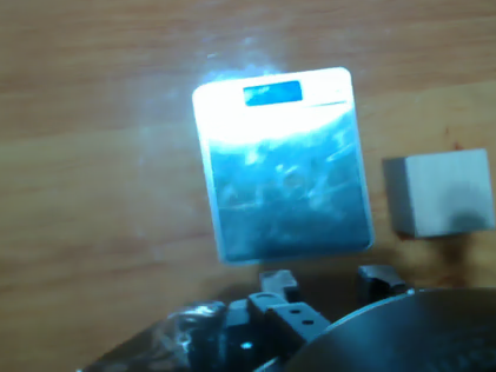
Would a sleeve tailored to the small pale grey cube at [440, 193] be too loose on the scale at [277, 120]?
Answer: No.
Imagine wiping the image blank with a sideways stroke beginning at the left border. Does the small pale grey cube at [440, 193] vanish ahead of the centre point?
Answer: No.
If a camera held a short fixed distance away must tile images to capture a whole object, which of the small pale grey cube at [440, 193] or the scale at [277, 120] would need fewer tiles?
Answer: The small pale grey cube.
